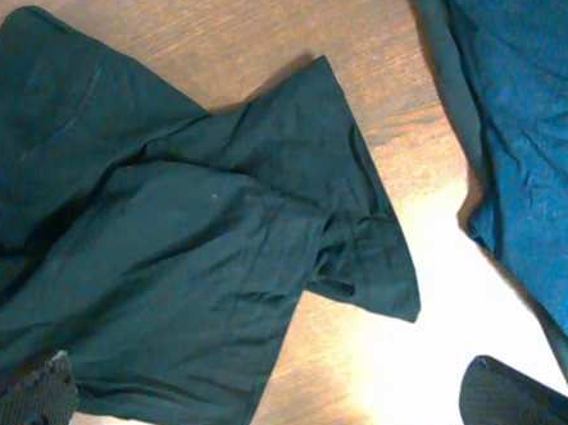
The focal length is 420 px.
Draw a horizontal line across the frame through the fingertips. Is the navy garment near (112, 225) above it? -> Yes.
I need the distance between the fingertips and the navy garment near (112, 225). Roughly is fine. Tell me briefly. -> About 0.32 m.
